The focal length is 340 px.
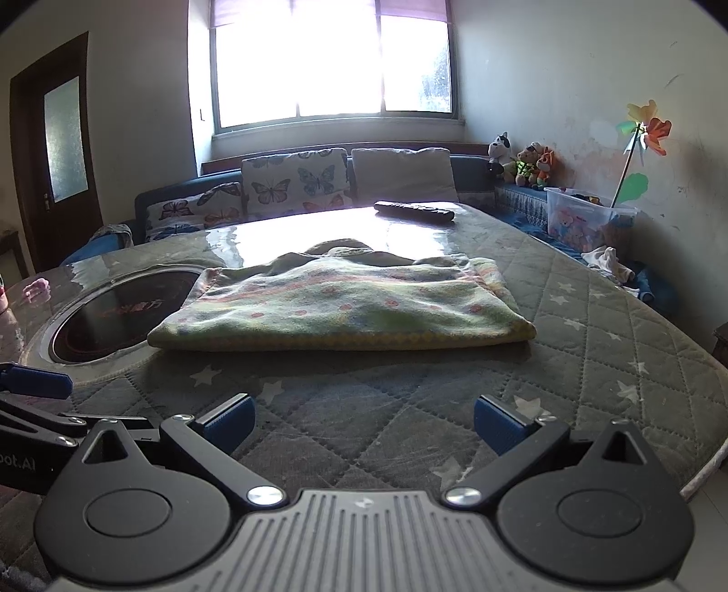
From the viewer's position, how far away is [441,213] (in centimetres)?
56.9

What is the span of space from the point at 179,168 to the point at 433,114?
2.080 m

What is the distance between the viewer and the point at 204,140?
198.1 cm

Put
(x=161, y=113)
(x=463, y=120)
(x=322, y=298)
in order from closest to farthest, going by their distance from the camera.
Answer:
1. (x=322, y=298)
2. (x=161, y=113)
3. (x=463, y=120)

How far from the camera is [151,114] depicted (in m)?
1.531

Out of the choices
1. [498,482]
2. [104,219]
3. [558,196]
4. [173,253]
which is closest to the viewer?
[498,482]

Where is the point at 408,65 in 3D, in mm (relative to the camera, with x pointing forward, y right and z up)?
(2318, 384, 2144)

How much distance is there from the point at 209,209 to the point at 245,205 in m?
0.207

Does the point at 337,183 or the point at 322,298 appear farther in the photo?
the point at 337,183

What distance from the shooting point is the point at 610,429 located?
0.070 meters

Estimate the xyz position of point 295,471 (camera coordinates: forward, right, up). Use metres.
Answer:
(0.160, -0.036, -0.081)

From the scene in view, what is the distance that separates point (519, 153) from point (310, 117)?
164.1cm

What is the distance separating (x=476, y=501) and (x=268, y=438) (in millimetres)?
151

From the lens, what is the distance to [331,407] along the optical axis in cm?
20.2

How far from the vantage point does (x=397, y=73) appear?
2339 millimetres

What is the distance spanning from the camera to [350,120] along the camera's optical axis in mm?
2368

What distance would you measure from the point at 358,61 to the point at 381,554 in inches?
121.21

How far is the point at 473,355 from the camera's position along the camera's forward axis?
23.7cm

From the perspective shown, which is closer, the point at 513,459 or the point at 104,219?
the point at 513,459

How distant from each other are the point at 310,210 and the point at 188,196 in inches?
30.11

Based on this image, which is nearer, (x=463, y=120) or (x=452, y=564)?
(x=452, y=564)

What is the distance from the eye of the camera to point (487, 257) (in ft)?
1.356

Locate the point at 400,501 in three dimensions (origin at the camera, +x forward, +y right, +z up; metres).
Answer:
(0.055, 0.007, -0.034)
